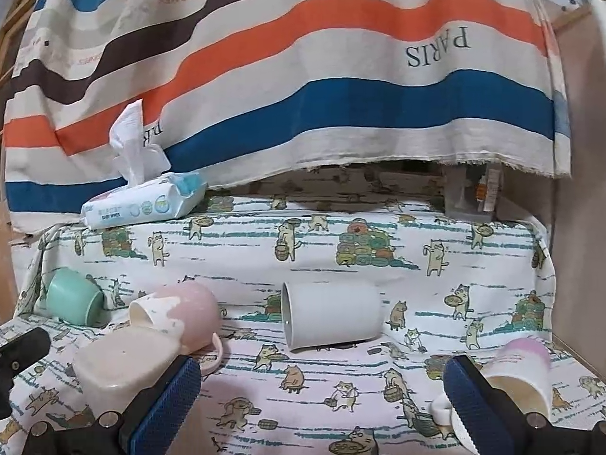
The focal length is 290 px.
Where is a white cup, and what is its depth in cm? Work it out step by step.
Position in the image: (342, 311)
Edges: (328, 281), (336, 343)
Span in the image = √((336 - 328)² + (343 - 281)²) = 63 px
True span ≈ 7.2 cm
Distance from the camera = focal length × true span / span in the image = 290 × 7.2 / 63 = 33.1 cm
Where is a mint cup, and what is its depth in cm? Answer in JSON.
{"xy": [75, 300], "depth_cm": 35.4}
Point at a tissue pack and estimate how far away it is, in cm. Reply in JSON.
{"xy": [170, 196], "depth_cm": 36.8}
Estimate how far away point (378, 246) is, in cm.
37.2
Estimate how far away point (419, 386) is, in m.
0.272
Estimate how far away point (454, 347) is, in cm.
38.2
